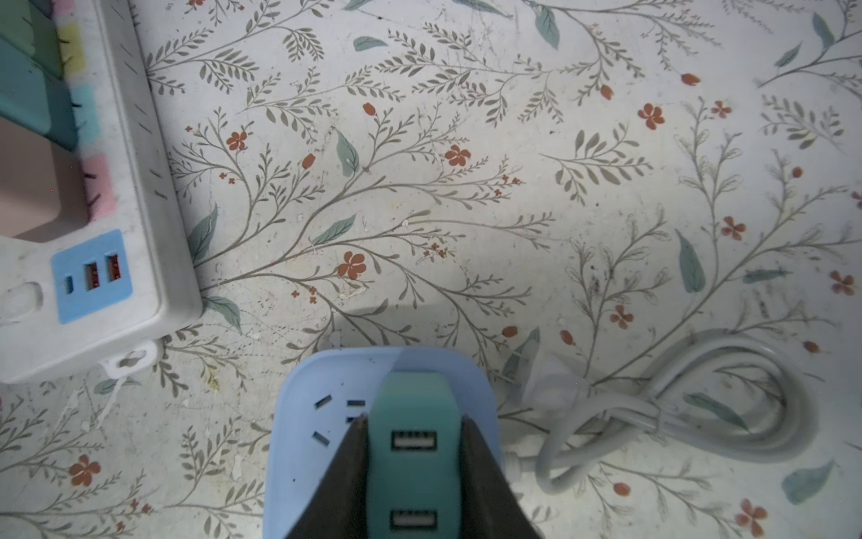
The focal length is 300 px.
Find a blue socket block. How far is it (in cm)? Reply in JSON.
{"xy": [91, 268], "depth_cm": 14.5}
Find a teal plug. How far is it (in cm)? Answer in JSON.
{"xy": [414, 418], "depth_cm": 7.9}
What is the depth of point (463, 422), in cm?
8.9
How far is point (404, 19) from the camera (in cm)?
20.9
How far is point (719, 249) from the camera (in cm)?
17.5
